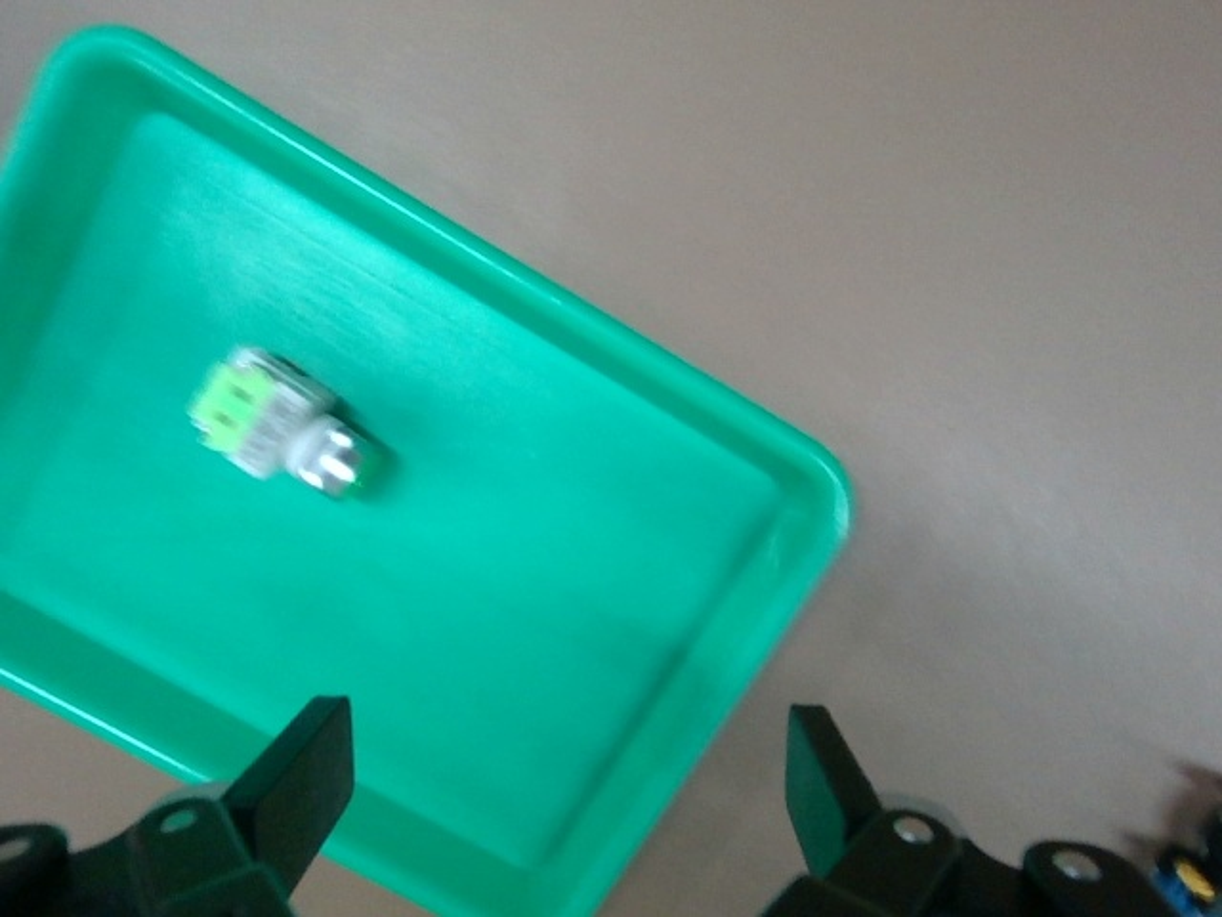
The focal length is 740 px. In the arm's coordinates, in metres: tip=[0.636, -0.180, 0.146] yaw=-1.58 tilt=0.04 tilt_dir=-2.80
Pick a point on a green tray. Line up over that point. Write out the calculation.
Green tray: at (596, 535)
Spot straight below the gripper: (588, 571)
Offset right in the image ≈ 0.004 m
Offset up in the image ≈ 0.015 m
Image right, in the arm's axes = (cos(yaw), sin(yaw)) = (cos(-1.58), sin(-1.58)) = (-0.009, -1.000)
Image up, in the arm's axes = (-sin(yaw), cos(yaw)) = (1.000, -0.009)
Move = offset right * image right + offset up * image up = 0.004 * (-0.009, -1.000) + 0.015 * (1.000, -0.009) = (0.015, -0.004) m
New position = tip + move = (0.636, -0.180) + (0.015, -0.004) = (0.651, -0.184) m
Distance to move = sqrt(0.015^2 + (-0.004)^2) = 0.016 m
Lined up before moving (within 0.02 m)? 0.016 < 0.02, so yes
